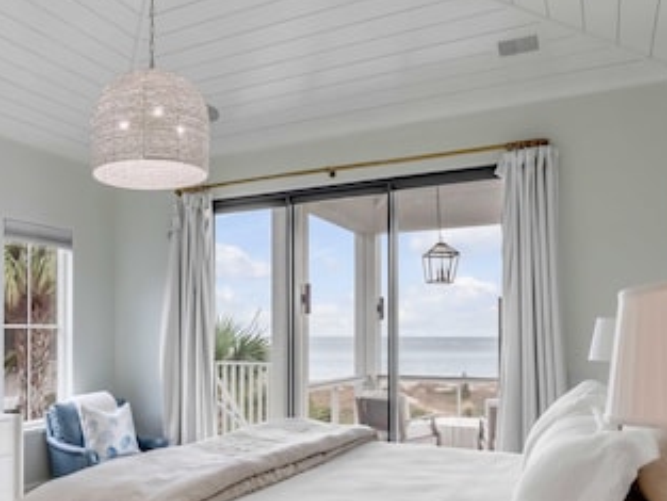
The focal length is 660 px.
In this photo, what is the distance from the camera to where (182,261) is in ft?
16.8

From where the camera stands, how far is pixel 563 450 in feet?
5.23

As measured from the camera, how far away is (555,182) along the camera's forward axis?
4239 mm

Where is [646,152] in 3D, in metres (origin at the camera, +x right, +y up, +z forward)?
(1.69, 0.52, 4.14)

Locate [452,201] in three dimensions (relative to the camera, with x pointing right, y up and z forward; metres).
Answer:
(0.76, 0.31, 4.74)

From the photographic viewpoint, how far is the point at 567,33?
3.66 metres

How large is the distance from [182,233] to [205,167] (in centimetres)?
260

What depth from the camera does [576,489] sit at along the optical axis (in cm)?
150

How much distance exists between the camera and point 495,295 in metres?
4.49

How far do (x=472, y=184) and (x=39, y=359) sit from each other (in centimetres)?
334

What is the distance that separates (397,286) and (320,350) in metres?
0.78

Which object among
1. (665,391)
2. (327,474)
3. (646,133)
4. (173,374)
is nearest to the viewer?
(665,391)

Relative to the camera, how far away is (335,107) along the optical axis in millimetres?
4507

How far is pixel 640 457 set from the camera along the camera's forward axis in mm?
1526

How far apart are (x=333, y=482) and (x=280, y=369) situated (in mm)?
2635

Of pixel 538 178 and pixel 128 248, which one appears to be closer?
pixel 538 178

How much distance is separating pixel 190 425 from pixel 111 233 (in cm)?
175

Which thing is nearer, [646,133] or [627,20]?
[627,20]

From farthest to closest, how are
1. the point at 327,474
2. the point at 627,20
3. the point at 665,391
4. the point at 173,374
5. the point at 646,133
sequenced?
1. the point at 173,374
2. the point at 646,133
3. the point at 627,20
4. the point at 327,474
5. the point at 665,391

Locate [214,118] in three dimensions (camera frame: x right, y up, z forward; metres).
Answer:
(-0.83, 0.88, 4.54)

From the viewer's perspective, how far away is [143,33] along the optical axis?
3633 mm

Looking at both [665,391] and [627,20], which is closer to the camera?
[665,391]

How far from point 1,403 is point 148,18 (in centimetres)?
271
